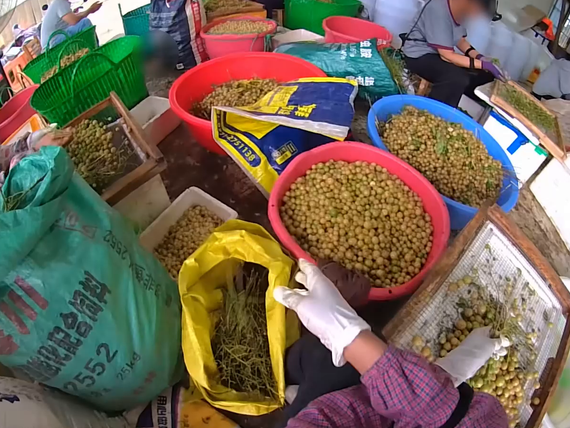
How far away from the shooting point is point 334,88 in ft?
3.289

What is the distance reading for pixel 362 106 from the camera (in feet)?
4.001

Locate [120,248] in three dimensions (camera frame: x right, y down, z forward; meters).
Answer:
(-0.291, 0.051, 0.454)

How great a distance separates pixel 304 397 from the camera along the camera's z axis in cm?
35.4

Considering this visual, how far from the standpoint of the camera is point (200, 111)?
1.092m

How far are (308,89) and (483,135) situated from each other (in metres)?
0.655

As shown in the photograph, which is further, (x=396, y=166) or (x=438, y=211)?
(x=396, y=166)

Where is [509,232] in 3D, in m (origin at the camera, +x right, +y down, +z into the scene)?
(0.538, 0.023, 0.546)

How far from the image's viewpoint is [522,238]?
1.730 feet

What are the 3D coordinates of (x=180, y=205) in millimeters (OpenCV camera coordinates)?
(-317, -33, 846)

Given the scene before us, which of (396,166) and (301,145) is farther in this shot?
(301,145)

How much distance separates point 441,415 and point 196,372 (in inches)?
16.40

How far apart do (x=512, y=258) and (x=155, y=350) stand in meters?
0.834

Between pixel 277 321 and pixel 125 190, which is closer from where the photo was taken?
pixel 277 321

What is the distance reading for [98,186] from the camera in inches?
24.89

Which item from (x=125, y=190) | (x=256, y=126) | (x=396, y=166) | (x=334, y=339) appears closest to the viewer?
(x=334, y=339)

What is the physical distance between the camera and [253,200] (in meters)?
0.975

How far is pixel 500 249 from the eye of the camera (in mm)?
546

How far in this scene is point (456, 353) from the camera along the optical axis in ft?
1.034

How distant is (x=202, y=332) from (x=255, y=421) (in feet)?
1.146

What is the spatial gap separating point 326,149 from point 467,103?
2.432 ft

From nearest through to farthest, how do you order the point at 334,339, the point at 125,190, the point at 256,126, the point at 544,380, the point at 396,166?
the point at 334,339, the point at 544,380, the point at 125,190, the point at 396,166, the point at 256,126

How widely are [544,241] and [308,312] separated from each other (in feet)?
3.333
